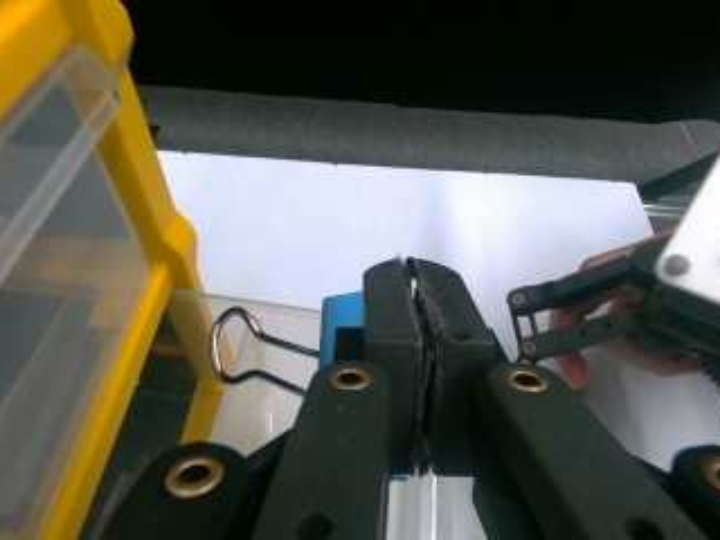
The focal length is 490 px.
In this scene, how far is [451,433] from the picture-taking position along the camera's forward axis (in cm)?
8.0

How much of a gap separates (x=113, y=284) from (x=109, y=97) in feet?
0.182

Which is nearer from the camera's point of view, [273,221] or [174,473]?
[174,473]

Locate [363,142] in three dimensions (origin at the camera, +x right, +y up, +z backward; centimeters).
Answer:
(1.0, 33.2, -127.3)

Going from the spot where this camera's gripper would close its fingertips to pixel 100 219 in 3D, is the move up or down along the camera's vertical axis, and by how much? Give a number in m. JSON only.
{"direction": "up", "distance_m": 0.021}

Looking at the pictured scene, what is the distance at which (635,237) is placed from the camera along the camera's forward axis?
36.2cm

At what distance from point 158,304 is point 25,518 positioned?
74 millimetres

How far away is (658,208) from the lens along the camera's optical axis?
39.1 centimetres

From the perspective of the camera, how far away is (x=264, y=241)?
342 mm

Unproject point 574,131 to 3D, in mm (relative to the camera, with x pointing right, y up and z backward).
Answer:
(606, 390, -1362)

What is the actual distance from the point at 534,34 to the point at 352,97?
0.481m

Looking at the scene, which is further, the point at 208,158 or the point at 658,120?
the point at 658,120

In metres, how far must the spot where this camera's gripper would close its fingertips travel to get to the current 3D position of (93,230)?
0.088

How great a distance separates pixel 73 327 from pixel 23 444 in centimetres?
3.0

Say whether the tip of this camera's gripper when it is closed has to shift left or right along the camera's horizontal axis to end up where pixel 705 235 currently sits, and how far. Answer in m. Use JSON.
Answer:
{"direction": "right", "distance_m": 0.096}

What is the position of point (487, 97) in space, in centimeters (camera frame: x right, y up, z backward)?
(34.4, 46.5, -130.9)

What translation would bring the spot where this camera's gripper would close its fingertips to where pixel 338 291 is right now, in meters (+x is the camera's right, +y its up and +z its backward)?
(-0.025, -0.008, -0.207)

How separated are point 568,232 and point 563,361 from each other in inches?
6.23

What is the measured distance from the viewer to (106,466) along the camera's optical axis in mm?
220

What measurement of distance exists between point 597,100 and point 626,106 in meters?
0.087

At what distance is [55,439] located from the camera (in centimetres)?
12.4

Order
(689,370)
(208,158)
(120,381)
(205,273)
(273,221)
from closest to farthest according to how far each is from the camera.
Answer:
(120,381) < (689,370) < (205,273) < (273,221) < (208,158)

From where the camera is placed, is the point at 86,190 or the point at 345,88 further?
the point at 345,88

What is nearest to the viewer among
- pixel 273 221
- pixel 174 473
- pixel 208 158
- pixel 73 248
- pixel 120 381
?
pixel 174 473

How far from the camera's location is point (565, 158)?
1287mm

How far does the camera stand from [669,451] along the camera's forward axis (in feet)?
0.867

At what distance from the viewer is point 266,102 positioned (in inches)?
53.50
